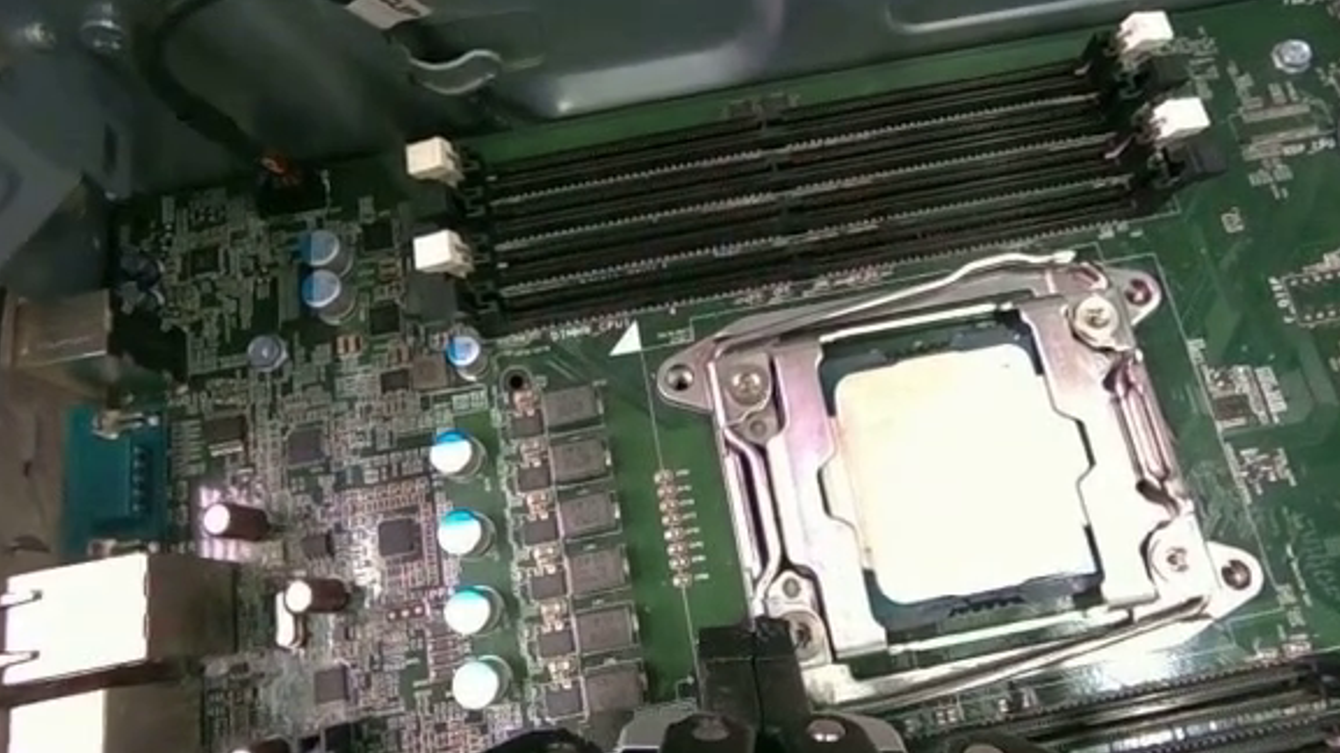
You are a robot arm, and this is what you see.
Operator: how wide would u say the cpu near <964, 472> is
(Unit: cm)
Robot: 4.5 centimetres.
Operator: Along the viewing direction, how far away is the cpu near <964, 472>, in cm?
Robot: 16.8 centimetres.
